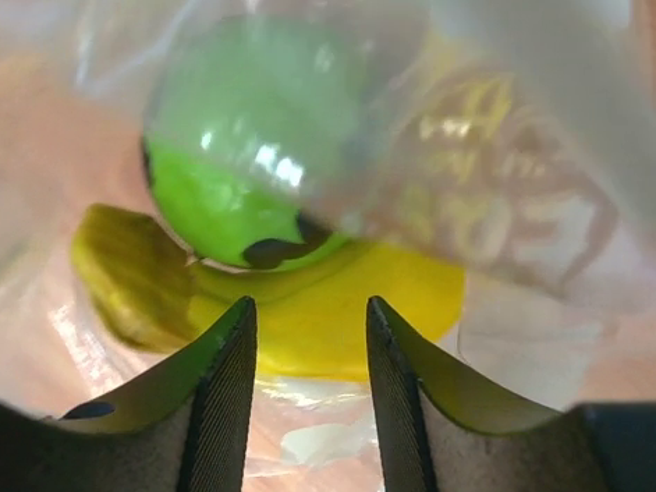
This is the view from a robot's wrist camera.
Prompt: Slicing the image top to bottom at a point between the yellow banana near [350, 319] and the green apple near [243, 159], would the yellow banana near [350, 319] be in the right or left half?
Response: Right

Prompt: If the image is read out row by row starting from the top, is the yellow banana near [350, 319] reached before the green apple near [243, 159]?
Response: No

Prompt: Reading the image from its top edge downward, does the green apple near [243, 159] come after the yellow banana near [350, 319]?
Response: No

